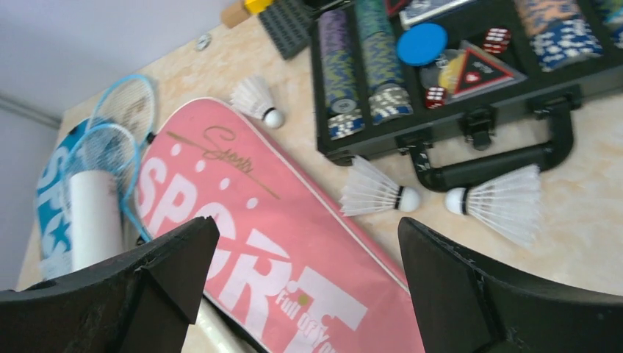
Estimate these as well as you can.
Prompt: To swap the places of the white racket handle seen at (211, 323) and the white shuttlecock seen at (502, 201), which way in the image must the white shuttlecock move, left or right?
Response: Left

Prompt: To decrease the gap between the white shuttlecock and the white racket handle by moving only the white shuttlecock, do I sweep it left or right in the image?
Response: Left

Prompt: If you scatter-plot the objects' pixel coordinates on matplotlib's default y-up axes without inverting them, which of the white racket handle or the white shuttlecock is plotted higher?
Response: The white racket handle

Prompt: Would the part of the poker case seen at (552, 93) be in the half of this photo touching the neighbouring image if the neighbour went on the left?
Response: No

